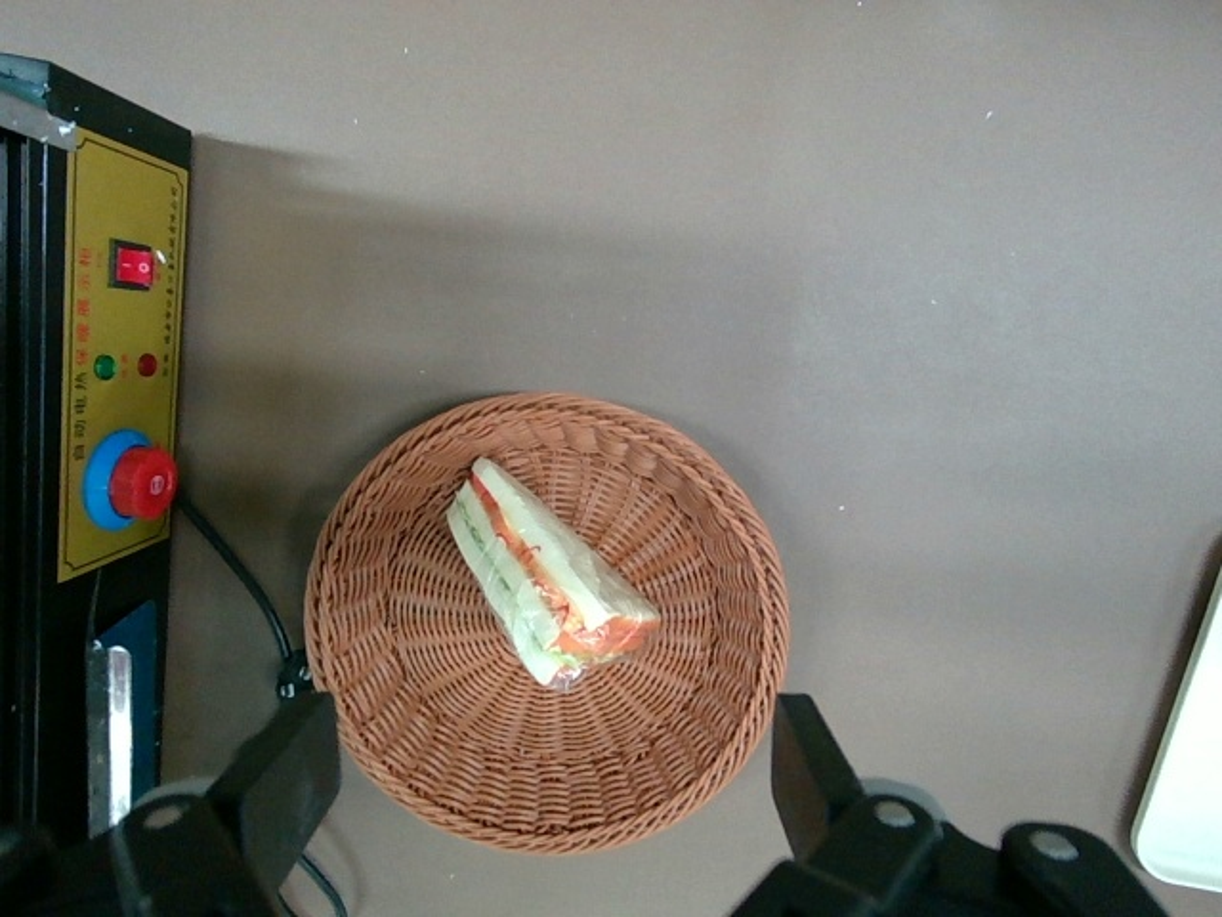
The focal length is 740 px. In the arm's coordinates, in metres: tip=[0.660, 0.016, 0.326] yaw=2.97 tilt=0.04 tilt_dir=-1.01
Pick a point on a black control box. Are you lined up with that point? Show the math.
Black control box: pixel (115, 383)
Spot straight below the gripper: (608, 486)
Error right in the picture ≈ -0.267 m
Error up in the picture ≈ 0.068 m
Picture right, in the arm's axes = (cos(yaw), sin(yaw)) = (cos(2.97), sin(2.97)) = (-0.985, 0.171)
Picture up, in the arm's axes = (-sin(yaw), cos(yaw)) = (-0.171, -0.985)
Move = error right × picture right + error up × picture up = -0.267 × (-0.985, 0.171) + 0.068 × (-0.171, -0.985) = (0.251, -0.113) m
Target = tip + move = (0.660, 0.016) + (0.251, -0.113) = (0.911, -0.097) m
Distance to move = √(0.251² + (-0.113)²) = 0.275 m
Lined up (within 0.02 m)? 0.275 ≥ 0.02, so no
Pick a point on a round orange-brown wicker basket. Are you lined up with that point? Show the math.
Round orange-brown wicker basket: pixel (422, 746)
Spot straight below the gripper: (608, 486)
Error right in the picture ≈ -0.124 m
Error up in the picture ≈ -0.171 m
Picture right, in the arm's axes = (cos(yaw), sin(yaw)) = (cos(2.97), sin(2.97)) = (-0.985, 0.171)
Picture up, in the arm's axes = (-sin(yaw), cos(yaw)) = (-0.171, -0.985)
Move = error right × picture right + error up × picture up = -0.124 × (-0.985, 0.171) + (-0.171) × (-0.171, -0.985) = (0.151, 0.147) m
Target = tip + move = (0.660, 0.016) + (0.151, 0.147) = (0.811, 0.163) m
Distance to move = √(0.151² + 0.147²) = 0.211 m
Lined up (within 0.02 m)? 0.211 ≥ 0.02, so no
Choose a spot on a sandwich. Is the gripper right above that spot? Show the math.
Sandwich: pixel (545, 574)
Spot straight below the gripper: (608, 486)
Error right in the picture ≈ -0.031 m
Error up in the picture ≈ -0.033 m
Picture right, in the arm's axes = (cos(yaw), sin(yaw)) = (cos(2.97), sin(2.97)) = (-0.985, 0.171)
Picture up, in the arm's axes = (-sin(yaw), cos(yaw)) = (-0.171, -0.985)
Move = error right × picture right + error up × picture up = -0.031 × (-0.985, 0.171) + (-0.033) × (-0.171, -0.985) = (0.036, 0.027) m
Target = tip + move = (0.660, 0.016) + (0.036, 0.027) = (0.696, 0.043) m
Distance to move = √(0.036² + 0.027²) = 0.045 m
Lined up (within 0.02 m)? 0.045 ≥ 0.02, so no
